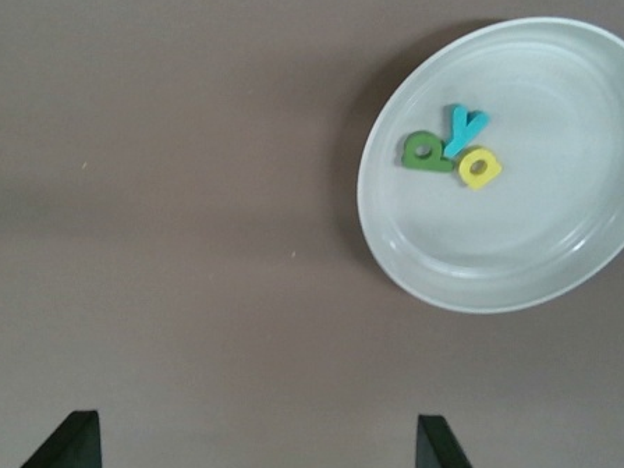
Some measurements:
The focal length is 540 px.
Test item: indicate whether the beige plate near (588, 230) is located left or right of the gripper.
right
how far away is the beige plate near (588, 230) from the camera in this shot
37.6 cm
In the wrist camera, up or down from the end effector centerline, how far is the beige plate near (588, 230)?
3.5 cm up
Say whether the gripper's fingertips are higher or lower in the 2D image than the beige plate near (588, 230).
lower
